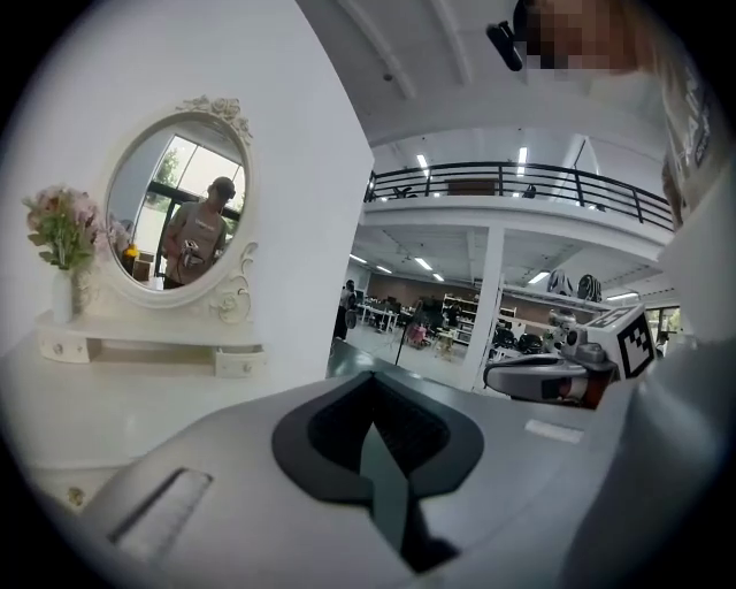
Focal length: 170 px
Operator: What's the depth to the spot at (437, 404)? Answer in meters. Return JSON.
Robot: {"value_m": 0.061}
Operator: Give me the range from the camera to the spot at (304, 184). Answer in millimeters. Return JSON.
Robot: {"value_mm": 681}
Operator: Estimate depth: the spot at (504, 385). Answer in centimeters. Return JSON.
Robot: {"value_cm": 13.7}
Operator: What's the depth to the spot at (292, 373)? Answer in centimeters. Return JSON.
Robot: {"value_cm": 82.3}
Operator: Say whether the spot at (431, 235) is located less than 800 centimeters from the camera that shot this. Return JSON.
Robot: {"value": true}
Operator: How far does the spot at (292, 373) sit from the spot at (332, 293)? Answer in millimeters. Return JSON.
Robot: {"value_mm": 495}
